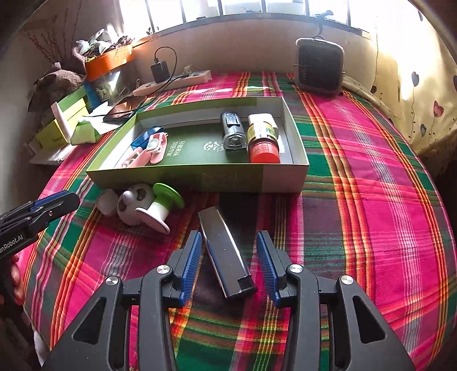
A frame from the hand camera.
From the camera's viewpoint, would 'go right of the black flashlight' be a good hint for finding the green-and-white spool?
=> no
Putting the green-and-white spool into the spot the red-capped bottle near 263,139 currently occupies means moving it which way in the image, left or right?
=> right
